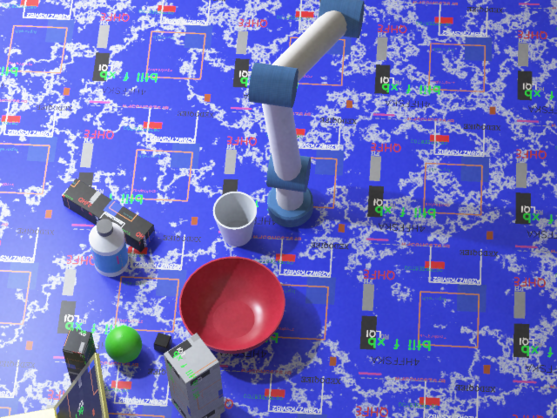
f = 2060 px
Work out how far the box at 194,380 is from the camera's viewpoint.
About 3.47 m.
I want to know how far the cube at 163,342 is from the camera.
Looks like 3.70 m.
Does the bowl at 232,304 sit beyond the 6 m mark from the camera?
No.
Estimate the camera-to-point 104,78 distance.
It's about 4.02 m away.
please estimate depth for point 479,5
I'd estimate 4.08 m.
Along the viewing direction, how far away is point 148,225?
Roughly 3.80 m from the viewpoint.
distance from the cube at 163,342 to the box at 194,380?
Close to 0.24 m.
